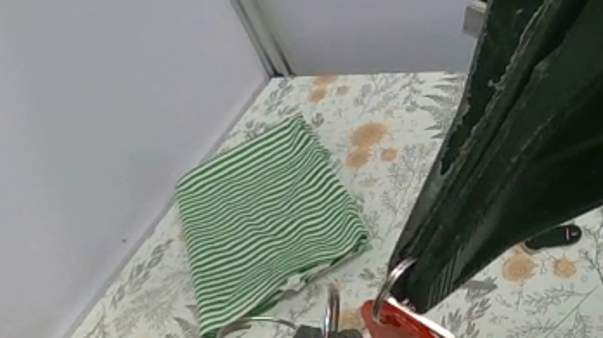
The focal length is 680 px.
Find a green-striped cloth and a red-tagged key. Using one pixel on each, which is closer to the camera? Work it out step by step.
Green-striped cloth: pixel (269, 215), depth ≈ 75.0 cm
Red-tagged key: pixel (404, 333), depth ≈ 15.2 cm
Compare the depths: 15.2 < 75.0
Closer to the camera: red-tagged key
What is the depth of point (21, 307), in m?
0.743
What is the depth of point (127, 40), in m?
0.809
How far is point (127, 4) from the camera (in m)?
0.801
